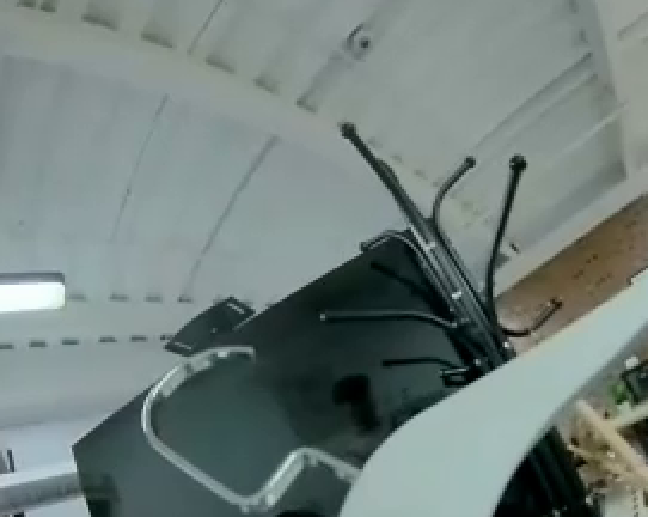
- Please tell me the depth of the surface at (x=175, y=314) as seen from the camera. Report lengths in m. Digits only.
= 2.78
- For the log: distance between the surface at (x=120, y=283) and the surface at (x=630, y=111)? Report lengths in m. Digits only.
= 3.92
- How long would a straight line from the surface at (x=175, y=314) to the surface at (x=101, y=175) be? Report lengths in m. Digits only.
= 1.32
- Which would the camera see as farther away: the surface at (x=630, y=111) or the surface at (x=261, y=491)?
= surface at (x=630, y=111)
